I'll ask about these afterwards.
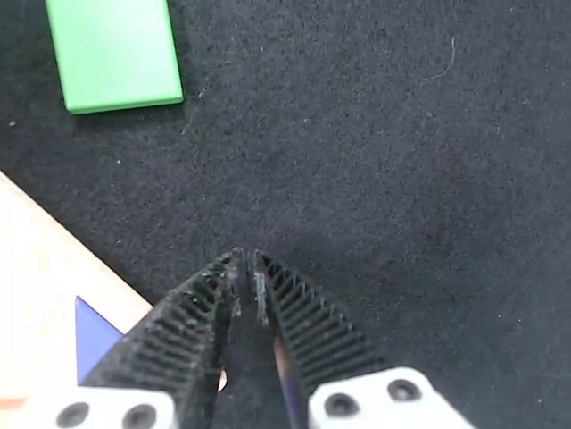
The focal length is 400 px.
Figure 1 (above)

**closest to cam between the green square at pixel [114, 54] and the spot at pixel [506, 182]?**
the green square at pixel [114, 54]

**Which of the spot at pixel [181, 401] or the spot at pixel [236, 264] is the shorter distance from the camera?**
the spot at pixel [181, 401]

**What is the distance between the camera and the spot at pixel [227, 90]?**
approximately 5.7 inches

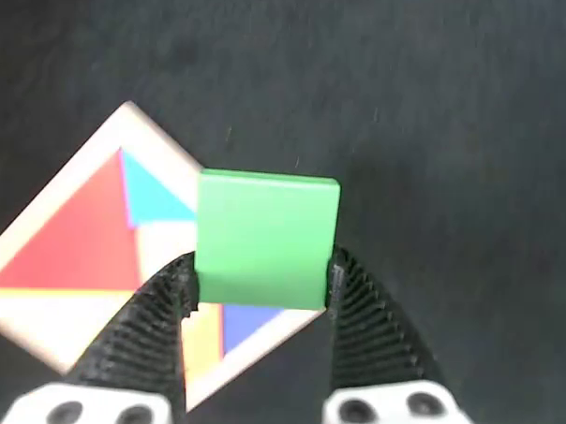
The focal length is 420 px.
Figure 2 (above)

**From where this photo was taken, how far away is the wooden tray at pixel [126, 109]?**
approximately 6.4 inches

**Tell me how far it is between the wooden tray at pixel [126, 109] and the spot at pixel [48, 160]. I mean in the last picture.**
approximately 1.5 inches

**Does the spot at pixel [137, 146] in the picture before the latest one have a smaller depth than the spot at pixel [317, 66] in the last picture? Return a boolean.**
true

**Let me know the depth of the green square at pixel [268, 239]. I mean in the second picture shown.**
approximately 4.9 inches

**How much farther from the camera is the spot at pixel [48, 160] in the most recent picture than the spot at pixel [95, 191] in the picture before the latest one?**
1.3 inches

